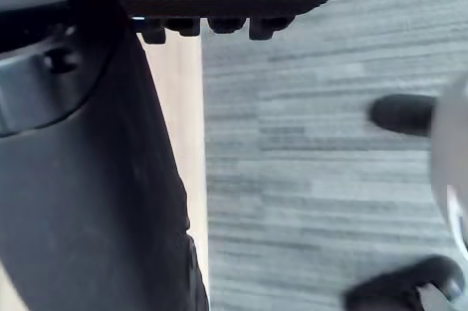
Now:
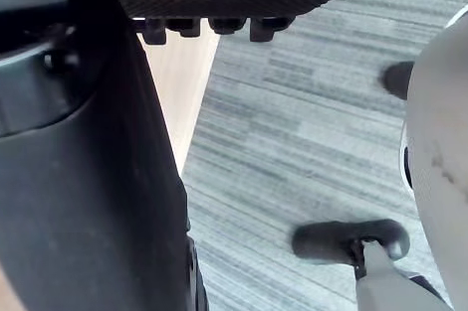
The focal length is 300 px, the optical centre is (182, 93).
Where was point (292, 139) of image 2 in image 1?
[310, 202]
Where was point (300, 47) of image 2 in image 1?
[283, 109]
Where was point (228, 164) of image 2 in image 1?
[255, 247]
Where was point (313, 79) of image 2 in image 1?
[307, 136]
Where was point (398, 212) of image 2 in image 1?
[439, 245]
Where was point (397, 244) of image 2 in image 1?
[452, 281]
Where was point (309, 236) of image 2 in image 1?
[365, 303]
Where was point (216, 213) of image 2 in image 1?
[258, 308]
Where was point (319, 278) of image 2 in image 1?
out of view
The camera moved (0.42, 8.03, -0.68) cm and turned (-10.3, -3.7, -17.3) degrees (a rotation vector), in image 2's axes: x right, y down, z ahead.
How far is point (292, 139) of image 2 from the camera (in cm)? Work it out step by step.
Same point in image 1: (310, 202)
Lens distortion: small
With the camera's turn undone = (310, 202) rotated by (10.3, 3.7, 17.3) degrees = (296, 181)
Parallax in y = 181 - 139 = 42 px
Pixels from centre = 181 - 93 = 88 px
Depth = (focal length × move down - pixels from centre × move ahead) / parallax = (300 × 8.03 - 88 × (-0.68)) / 42 = (2409 - (-59.84)) / 42 = 2468.84 / 42 = 58.8 cm
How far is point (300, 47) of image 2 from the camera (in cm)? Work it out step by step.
Same point in image 1: (283, 109)
Lens distortion: small
With the camera's turn undone = (283, 109) rotated by (10.3, 3.7, 17.3) degrees = (303, 88)
Parallax in y = 88 - 47 = 41 px
Pixels from centre = 88 - 93 = -5 px
Depth = (focal length × move down - pixels from centre × move ahead) / parallax = (300 × 8.03 - (-5) × (-0.68)) / 41 = (2409 - 3.4) / 41 = 2405.6 / 41 = 58.7 cm
